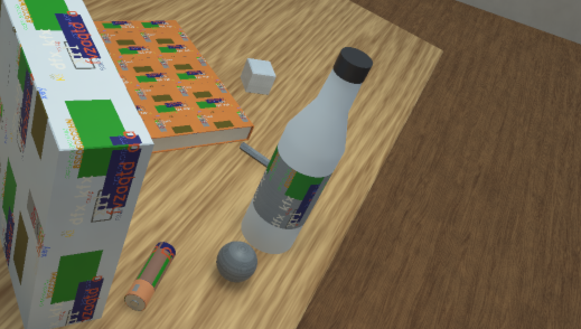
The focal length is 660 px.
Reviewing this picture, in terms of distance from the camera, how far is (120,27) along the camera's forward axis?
84.7 cm

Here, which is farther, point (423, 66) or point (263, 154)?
point (423, 66)

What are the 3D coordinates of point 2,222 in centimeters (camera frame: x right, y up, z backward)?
(-25.1, -5.0, -55.8)

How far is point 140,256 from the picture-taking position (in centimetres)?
61.8

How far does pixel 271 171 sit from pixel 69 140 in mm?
261

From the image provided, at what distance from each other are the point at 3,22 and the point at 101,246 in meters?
0.187

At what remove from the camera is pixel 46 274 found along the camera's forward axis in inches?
18.72

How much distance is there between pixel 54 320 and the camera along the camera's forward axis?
1.716ft

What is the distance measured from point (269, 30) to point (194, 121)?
327 mm

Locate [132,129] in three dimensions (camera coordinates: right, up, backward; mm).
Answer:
(-105, 24, -432)

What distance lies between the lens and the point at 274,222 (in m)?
0.653

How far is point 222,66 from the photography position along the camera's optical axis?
0.910 m

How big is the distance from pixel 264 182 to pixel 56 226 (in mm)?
246

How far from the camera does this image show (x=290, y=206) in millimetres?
638

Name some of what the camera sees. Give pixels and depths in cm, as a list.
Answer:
- book (172,85): 79.5 cm
- bottle (305,158): 60.1 cm
- battery (150,276): 58.0 cm
- block (258,76): 87.0 cm

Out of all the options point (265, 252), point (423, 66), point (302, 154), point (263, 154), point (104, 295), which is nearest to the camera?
point (104, 295)

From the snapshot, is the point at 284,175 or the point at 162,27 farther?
the point at 162,27

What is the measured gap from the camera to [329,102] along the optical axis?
1.899 feet
